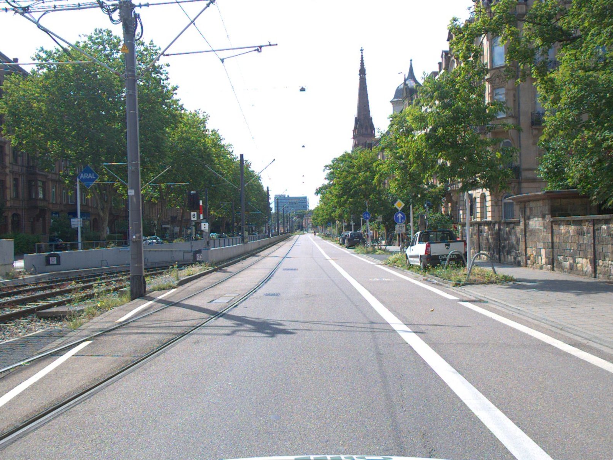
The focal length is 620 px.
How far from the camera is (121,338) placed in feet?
29.8

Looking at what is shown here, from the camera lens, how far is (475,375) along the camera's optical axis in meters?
6.75

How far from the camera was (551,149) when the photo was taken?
2480cm

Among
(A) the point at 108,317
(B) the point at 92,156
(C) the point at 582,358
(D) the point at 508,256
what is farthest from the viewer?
(B) the point at 92,156

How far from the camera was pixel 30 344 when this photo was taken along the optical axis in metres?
8.83

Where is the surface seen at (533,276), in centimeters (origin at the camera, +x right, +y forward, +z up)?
(677, 1842, -133)

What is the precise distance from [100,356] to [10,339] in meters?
2.82

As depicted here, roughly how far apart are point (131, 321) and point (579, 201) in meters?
16.0

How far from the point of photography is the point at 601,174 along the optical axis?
15.4m

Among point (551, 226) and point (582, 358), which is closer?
point (582, 358)

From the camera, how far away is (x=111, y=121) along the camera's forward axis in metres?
56.7

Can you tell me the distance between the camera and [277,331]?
960 centimetres

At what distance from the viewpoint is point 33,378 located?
21.6 ft

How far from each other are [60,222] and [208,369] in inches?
2819

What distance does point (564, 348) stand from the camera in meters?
8.22

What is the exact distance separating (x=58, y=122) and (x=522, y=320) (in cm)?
5757

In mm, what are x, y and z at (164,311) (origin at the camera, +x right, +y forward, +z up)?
(-2846, 12404, -1550)

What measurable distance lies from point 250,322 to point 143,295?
20.1 ft

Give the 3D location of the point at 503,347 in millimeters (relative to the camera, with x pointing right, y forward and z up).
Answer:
(2614, 8210, -1493)

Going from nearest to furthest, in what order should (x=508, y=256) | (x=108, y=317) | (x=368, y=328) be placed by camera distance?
1. (x=368, y=328)
2. (x=108, y=317)
3. (x=508, y=256)

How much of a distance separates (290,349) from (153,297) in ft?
27.2

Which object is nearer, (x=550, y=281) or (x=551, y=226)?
(x=550, y=281)

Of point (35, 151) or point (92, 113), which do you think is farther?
point (35, 151)
